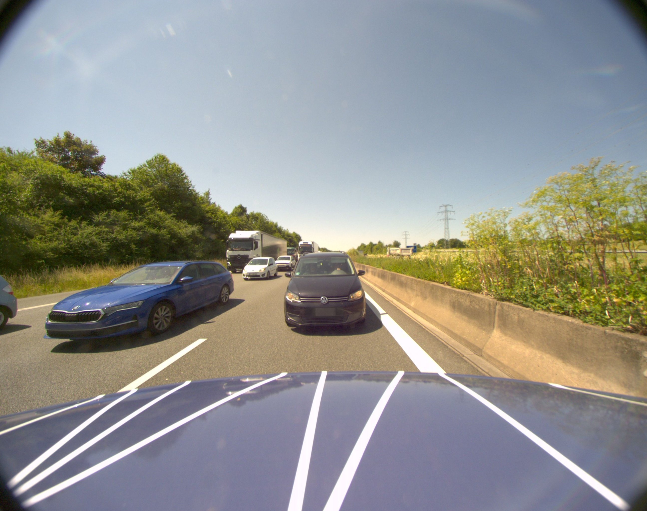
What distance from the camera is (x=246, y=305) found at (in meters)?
7.89

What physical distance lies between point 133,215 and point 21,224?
1016 centimetres

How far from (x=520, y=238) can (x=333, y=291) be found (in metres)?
3.19

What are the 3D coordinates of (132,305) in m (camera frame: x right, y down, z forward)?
(-3.57, 0.88, 4.21)

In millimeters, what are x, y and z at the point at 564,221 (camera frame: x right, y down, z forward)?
(2773, -418, 2624)

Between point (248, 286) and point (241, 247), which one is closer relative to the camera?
point (248, 286)

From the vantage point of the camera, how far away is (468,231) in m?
4.16

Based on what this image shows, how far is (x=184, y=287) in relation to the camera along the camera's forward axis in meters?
5.25

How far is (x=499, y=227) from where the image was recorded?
374 cm

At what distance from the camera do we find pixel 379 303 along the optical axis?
767 centimetres

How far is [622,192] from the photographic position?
231cm

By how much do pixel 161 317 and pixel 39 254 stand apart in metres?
16.1

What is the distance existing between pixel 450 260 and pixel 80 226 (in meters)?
23.8

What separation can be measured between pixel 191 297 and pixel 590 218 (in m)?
7.14

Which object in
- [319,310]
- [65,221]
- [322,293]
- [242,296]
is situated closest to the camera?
[319,310]

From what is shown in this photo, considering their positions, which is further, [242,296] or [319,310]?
[242,296]

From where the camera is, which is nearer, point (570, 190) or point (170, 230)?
point (570, 190)

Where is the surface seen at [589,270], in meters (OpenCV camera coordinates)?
(3.01, 0.14, 2.58)

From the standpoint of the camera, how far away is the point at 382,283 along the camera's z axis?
33.7 ft

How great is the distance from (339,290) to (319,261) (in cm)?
157

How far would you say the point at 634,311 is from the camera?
1.87 meters

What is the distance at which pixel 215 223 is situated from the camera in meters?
35.6

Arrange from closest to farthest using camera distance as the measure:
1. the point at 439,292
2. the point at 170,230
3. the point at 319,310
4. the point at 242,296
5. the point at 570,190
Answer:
the point at 570,190 < the point at 319,310 < the point at 439,292 < the point at 242,296 < the point at 170,230
